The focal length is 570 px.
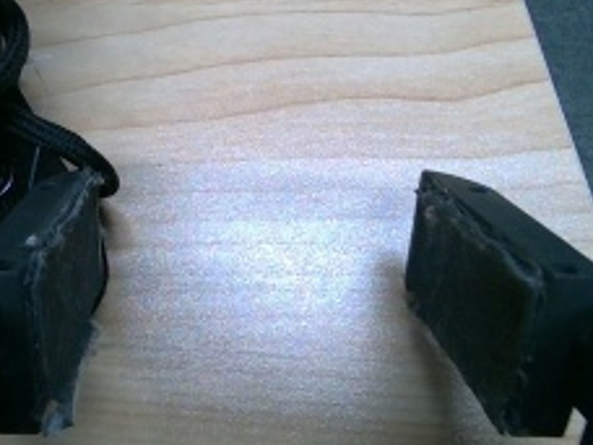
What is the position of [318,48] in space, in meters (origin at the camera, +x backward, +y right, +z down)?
(-0.142, 0.005, -0.044)

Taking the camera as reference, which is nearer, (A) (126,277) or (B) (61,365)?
(B) (61,365)

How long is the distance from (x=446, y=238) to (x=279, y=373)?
0.134ft

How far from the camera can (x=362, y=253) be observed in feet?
0.393

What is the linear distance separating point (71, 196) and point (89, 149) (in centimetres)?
1.9

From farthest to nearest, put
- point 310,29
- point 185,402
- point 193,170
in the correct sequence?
1. point 310,29
2. point 193,170
3. point 185,402

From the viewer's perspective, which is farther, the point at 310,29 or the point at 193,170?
the point at 310,29

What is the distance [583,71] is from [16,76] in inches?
45.03

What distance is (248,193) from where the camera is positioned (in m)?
0.123

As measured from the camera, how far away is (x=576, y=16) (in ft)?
3.699

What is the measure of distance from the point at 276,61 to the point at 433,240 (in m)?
0.069

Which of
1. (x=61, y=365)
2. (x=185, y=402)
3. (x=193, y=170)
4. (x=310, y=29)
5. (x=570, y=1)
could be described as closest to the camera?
(x=61, y=365)

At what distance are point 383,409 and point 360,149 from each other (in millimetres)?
55

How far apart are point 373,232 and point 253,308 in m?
0.030

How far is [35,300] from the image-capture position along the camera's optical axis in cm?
6.3

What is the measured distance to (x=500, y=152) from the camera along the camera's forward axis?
134mm

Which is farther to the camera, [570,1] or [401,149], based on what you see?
[570,1]

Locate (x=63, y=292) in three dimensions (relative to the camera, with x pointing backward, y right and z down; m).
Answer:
(-0.073, -0.031, 0.009)

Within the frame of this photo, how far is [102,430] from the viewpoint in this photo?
9.9 centimetres

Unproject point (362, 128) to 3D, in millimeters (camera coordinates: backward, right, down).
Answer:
(-133, 15, -22)

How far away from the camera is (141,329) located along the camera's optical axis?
10.8cm

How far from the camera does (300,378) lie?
0.108 meters

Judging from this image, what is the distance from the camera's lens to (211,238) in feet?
0.385
